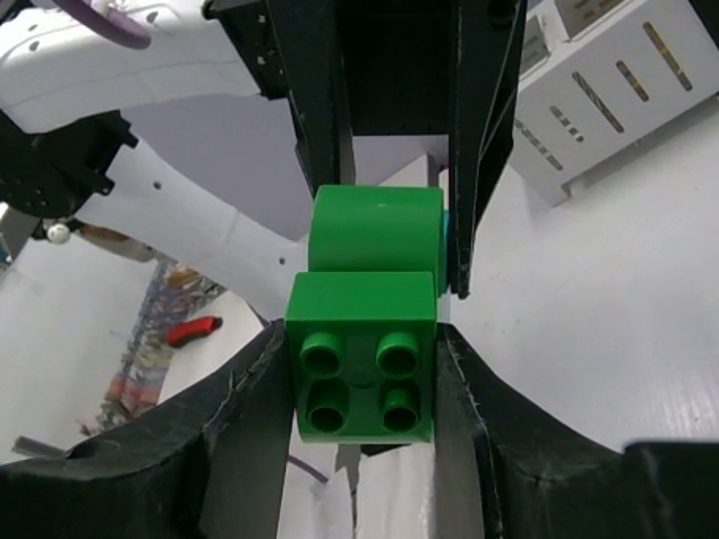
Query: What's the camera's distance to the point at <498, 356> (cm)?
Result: About 55.1 cm.
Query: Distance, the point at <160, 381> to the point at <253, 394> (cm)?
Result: Best guess: 237.2 cm.
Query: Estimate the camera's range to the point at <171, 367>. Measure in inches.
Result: Close to 43.5 in.
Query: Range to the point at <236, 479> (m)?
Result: 0.088 m or so.
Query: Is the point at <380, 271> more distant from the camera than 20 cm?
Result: No
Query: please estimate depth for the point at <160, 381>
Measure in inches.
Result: Roughly 91.7 in.
